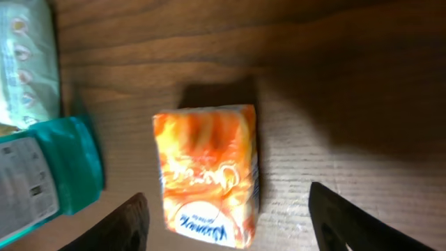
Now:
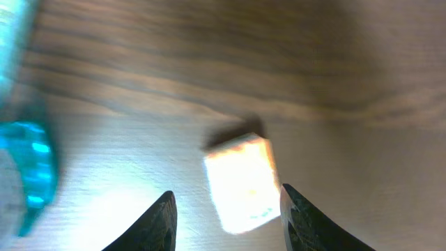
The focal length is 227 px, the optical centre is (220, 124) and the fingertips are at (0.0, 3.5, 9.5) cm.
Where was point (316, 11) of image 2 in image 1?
out of view
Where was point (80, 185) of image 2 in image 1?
[116, 172]
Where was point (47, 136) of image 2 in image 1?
[87, 128]
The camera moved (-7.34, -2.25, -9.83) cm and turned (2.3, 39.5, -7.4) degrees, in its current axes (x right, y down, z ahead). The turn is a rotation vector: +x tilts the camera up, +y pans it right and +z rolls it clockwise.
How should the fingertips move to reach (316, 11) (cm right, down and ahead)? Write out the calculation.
Same point in image 1: out of view, so can't triangulate
Depth by eye ≈ 21.2 cm
Right of the camera ≈ 9.0 cm
Down from the camera ≈ -10.7 cm
From the fingertips = (right, down, depth) - fingertips = (9.0, -10.7, 21.2) - (0.0, 3.5, 9.5) = (9.0, -14.2, 11.7) cm
Between the fingers? no
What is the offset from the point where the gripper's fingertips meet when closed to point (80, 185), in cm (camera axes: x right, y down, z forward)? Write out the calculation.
Same point in image 1: (116, 172)
Lens distortion: small
With the camera's turn undone = (116, 172) rotated by (-2.3, -39.5, 7.4) degrees = (-273, 194)
Shift in x = -273 - 80 = -353 px
Pixels from centre = -273 - 220 = -493 px
Depth = (focal length * move right - pixels from centre * move ahead) / shift = (227 * (-7.34) - (-493) * (-9.83)) / (-353) = (-1666.18 - 4846.19) / (-353) = -6512.37 / (-353) = 18.4 cm
Right of the camera ≈ -11.5 cm
Down from the camera ≈ 5.0 cm
From the fingertips = (right, down, depth) - fingertips = (-11.5, 5.0, 18.4) - (0.0, 3.5, 9.5) = (-11.5, 1.5, 8.9) cm
Between the fingers? no
